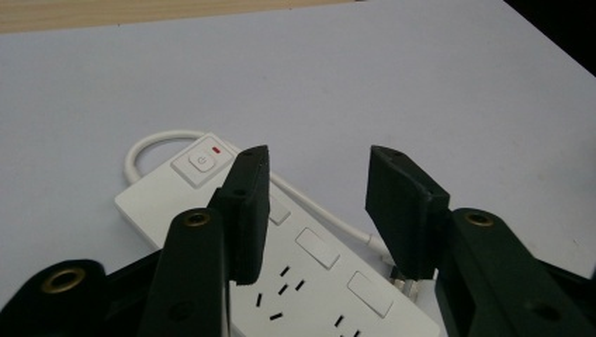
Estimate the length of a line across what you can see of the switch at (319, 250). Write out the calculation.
Real size ≈ 2.8 cm
Edge pixels: (301, 234), (333, 261)
Apparent size = √((333 − 301)² + (261 − 234)²) = 42 px
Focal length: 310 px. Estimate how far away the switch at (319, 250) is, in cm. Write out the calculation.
Distance = focal length × real size / apparent size = 310 × 2.8 / 42 = 20.7 cm
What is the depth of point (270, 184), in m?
0.224
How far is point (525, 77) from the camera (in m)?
0.417
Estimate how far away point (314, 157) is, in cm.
27.8
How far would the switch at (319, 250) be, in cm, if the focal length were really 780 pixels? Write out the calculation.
Distance = focal length × real size / apparent size = 780 × 2.8 / 42 = 52.0 cm
